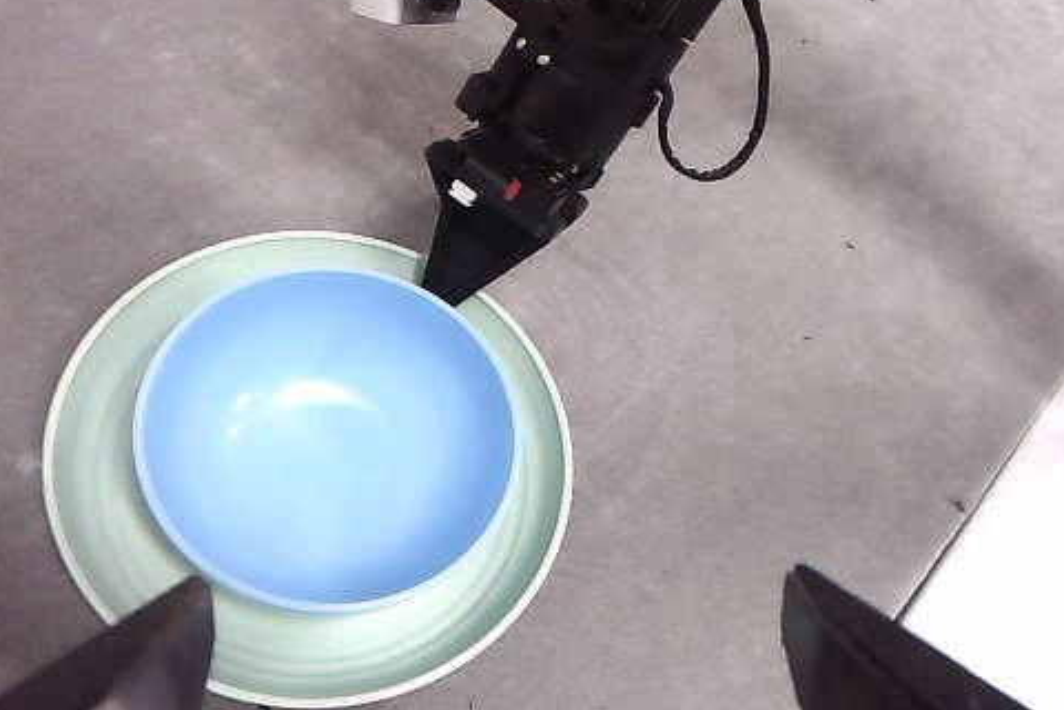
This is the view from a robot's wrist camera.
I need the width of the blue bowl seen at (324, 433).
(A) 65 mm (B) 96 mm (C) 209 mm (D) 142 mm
D

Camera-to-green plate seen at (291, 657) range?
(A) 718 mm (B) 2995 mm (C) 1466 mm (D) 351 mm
D

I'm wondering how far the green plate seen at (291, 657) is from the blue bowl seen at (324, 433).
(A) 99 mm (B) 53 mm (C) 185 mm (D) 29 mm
A

